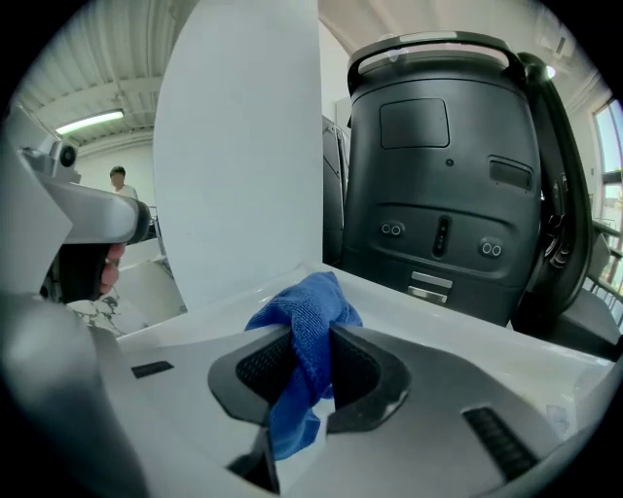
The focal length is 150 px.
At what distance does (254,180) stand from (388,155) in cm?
30.7

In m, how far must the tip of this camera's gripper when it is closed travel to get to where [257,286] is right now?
0.119

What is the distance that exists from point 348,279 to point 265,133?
22.1 cm

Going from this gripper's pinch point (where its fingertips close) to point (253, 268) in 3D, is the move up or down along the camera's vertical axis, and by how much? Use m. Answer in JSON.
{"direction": "up", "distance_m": 0.027}

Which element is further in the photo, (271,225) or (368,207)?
(368,207)

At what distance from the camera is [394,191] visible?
30.0 cm

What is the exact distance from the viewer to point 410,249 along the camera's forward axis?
1.001 feet

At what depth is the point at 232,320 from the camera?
15.6 cm

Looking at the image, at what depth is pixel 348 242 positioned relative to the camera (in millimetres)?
439

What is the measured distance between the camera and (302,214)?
23.1 centimetres

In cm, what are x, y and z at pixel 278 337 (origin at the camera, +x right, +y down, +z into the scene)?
(-2.0, 5.1, 7.8)

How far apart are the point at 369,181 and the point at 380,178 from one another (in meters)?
0.029

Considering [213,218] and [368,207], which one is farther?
[368,207]

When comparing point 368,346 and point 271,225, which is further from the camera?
point 271,225

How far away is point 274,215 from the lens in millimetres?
199

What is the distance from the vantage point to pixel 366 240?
38.4 cm

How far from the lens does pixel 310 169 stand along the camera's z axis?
21.9 cm

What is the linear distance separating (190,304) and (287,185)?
20.4cm

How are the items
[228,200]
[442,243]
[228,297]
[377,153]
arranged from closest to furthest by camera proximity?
[228,200] → [228,297] → [442,243] → [377,153]

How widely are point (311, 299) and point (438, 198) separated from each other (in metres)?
0.328

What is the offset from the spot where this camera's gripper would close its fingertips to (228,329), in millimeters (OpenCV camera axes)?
(-91, 38, 39)

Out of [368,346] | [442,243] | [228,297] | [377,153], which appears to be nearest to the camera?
[368,346]

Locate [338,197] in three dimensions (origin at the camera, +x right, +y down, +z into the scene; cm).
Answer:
(13.0, -26.5, 70.7)

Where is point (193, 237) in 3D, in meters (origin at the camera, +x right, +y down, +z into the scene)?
(-0.130, -0.014, 0.134)

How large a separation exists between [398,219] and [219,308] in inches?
15.01

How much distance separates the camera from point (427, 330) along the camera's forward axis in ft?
0.373

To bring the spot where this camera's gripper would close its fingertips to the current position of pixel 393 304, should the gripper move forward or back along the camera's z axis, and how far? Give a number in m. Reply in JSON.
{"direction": "forward", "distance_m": 0.040}
